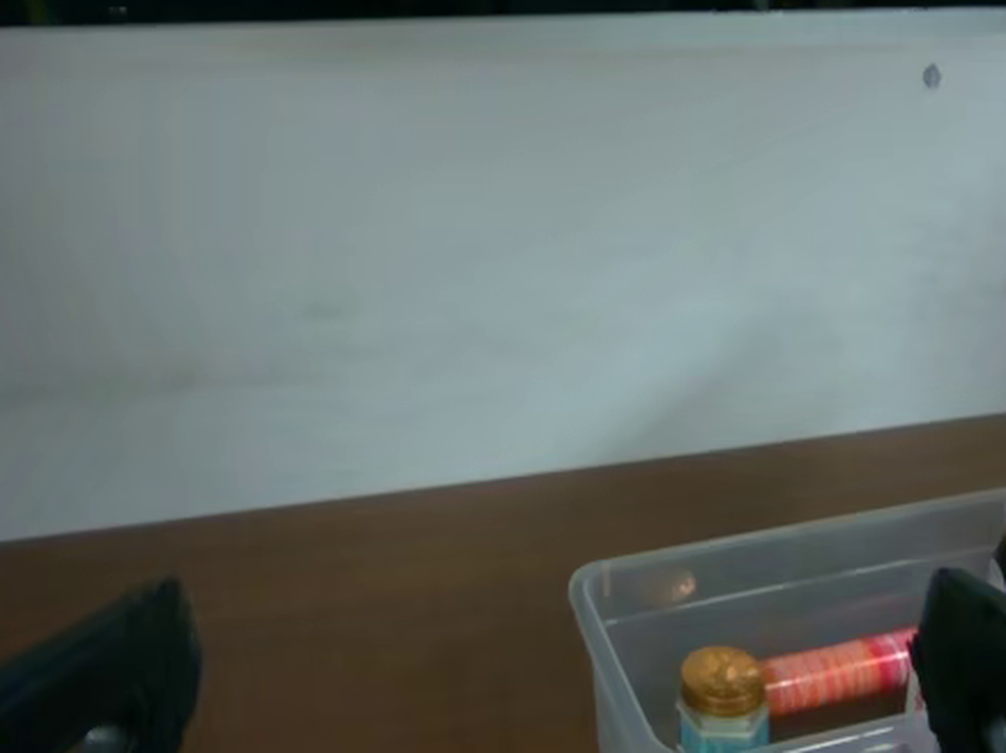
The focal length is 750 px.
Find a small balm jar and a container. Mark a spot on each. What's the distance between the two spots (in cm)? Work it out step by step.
Small balm jar: at (723, 689), depth ≈ 35.0 cm
Container: at (795, 588), depth ≈ 39.7 cm
Gap across the image ≈ 5.8 cm
Depth gap = 39.7 - 35.0 = 4.7 cm
Total distance = sqrt(gap across the image^2 + depth gap^2) = sqrt(5.8^2 + 4.7^2) = 7.5 cm
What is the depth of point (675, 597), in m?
0.380
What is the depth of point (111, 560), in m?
0.567
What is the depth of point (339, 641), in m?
0.471
